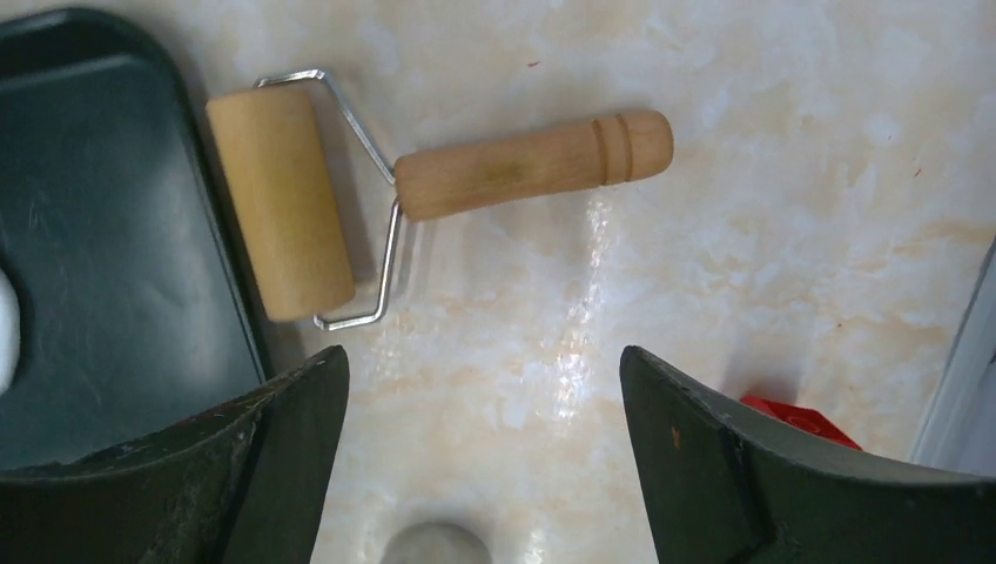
### When the white dough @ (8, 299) is dragged toward the photo's centre, which side of it leads, right or left?
right

### For the part of the black tray @ (140, 346) to be kept by the crop, which half of the frame should be trimmed off, left or right?
right

### Which way do you tap the wooden handle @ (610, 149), right or left in this view, to open the gap between it and the white dough?
right

### After a quarter turn clockwise of the image, which of the wooden handle or the white dough lies closer to the right edge?
the wooden handle

